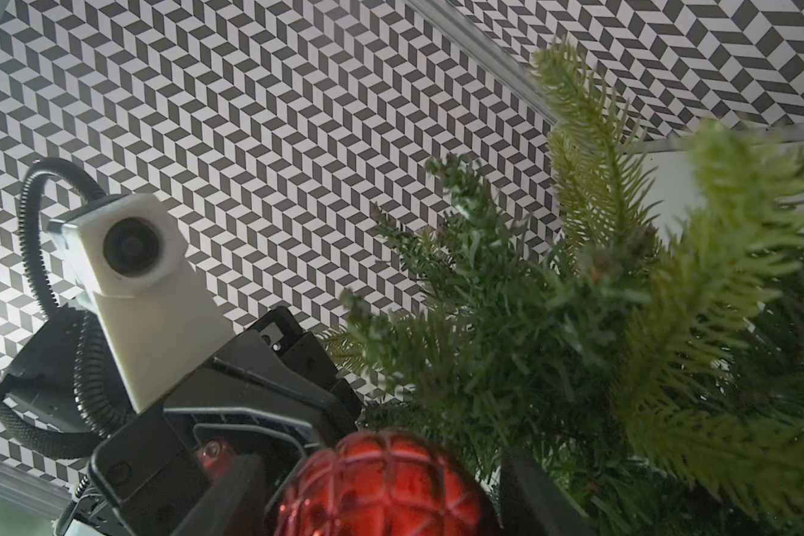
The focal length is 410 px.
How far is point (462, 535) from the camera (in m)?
0.071
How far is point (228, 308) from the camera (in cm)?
71.3
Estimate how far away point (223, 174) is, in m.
0.676
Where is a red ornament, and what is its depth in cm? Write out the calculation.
Pixel: (385, 512)
Edges: (279, 507), (491, 507)
Size in pixels = 491 − 279 = 212 px
Physical size ≈ 4.0 cm
Distance = focal length × physical size / size in pixels = 410 × 4.0 / 212 = 7.7 cm
